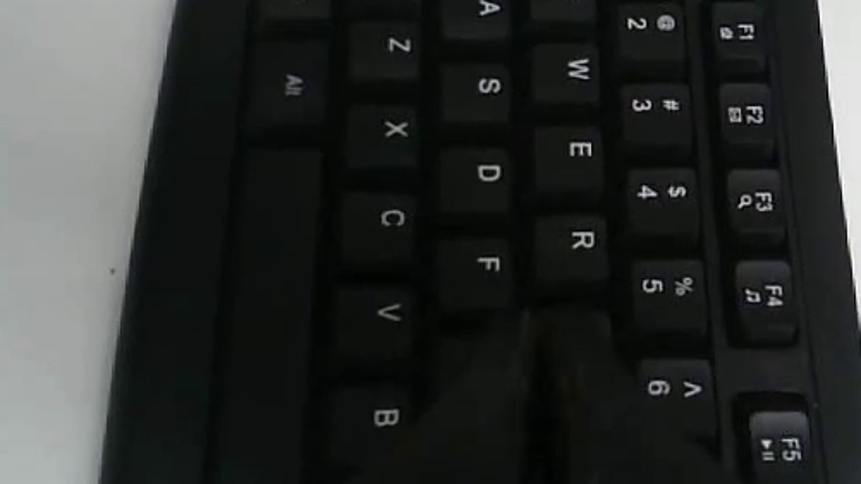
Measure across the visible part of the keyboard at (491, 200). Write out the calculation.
True span: about 14.3 cm
Endpoints: (137, 234), (835, 169)
Span in the image = sqrt((835 - 137)^2 + (234 - 169)^2) = 701 px
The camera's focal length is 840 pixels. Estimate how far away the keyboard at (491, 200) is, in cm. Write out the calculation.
Depth = focal length * true span / span in the image = 840 * 14.3 / 701 = 17.1 cm
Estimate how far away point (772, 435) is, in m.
0.157
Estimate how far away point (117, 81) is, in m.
0.193
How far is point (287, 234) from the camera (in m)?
0.166
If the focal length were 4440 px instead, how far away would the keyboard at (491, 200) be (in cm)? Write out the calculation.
Depth = focal length * true span / span in the image = 4440 * 14.3 / 701 = 90.6 cm
